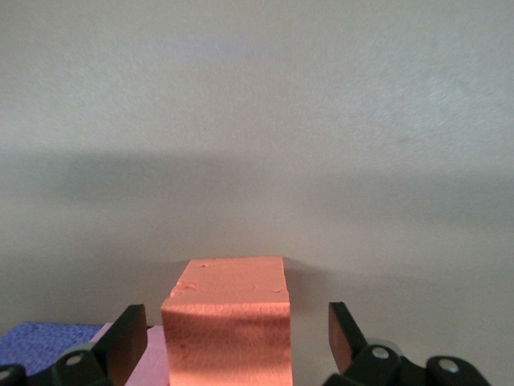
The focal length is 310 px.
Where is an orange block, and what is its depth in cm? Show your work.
Position in the image: (226, 310)
Edges: (164, 324), (289, 320)
Size in the image = √((289 - 164)² + (324 - 320)²) = 125 px
True size ≈ 5.4 cm
Depth = focal length · true size / size in the image = 310 · 5.4 / 125 = 13.4 cm
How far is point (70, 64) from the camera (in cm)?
18.3
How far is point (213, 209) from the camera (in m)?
0.195
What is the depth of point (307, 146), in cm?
18.6
